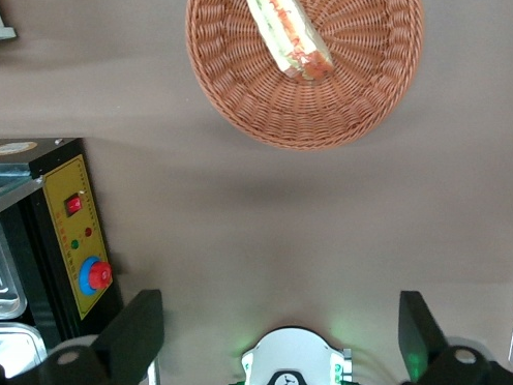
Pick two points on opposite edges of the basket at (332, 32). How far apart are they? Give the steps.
Physical size: about 29.1 cm
Edges: (186, 32), (422, 32)
Size in pixels = 422 - 186 = 236 px
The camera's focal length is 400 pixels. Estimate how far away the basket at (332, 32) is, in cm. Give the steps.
Depth = focal length * physical size / size in pixels = 400 * 29.1 / 236 = 49.3 cm
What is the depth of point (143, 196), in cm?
64.0
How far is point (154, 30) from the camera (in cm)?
54.9
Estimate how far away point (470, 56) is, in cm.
54.9
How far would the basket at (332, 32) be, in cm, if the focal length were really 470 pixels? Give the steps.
Depth = focal length * physical size / size in pixels = 470 * 29.1 / 236 = 58.0 cm
